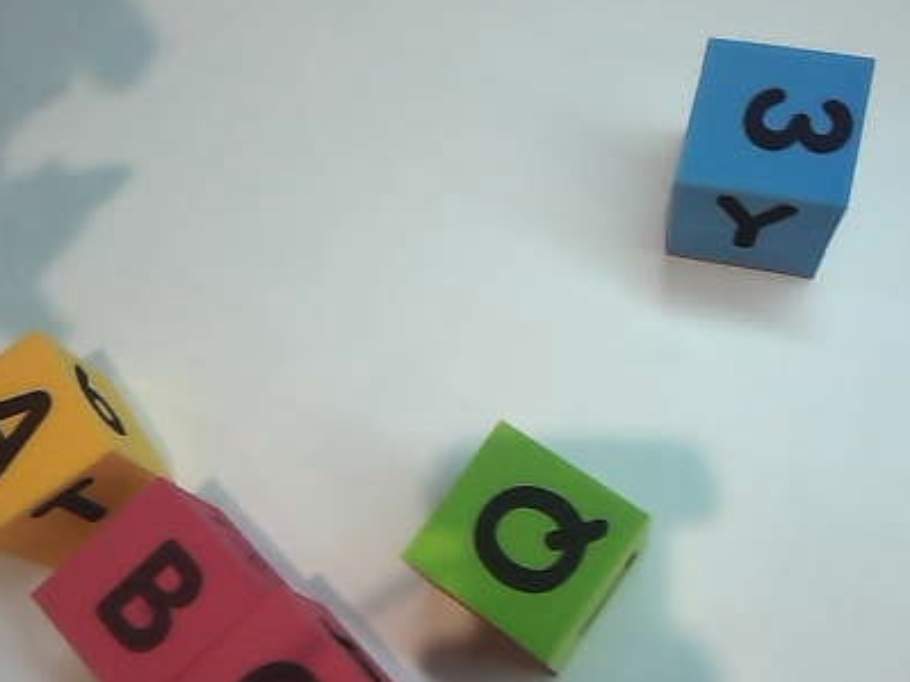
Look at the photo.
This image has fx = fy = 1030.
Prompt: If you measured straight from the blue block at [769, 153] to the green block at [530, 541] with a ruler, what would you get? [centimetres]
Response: 13.6 centimetres

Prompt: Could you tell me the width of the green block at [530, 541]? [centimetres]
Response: 5.3 centimetres

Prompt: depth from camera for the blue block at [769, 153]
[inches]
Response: 12.2 inches

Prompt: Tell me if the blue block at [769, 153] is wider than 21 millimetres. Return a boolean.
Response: true

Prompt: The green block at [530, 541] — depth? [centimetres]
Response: 28.8 centimetres

